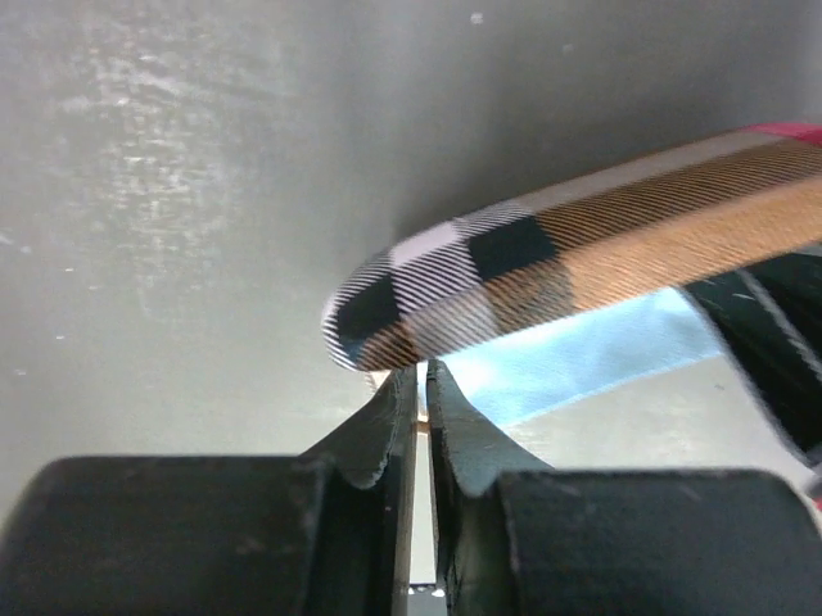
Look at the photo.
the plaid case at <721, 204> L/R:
right
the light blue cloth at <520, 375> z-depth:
7 inches
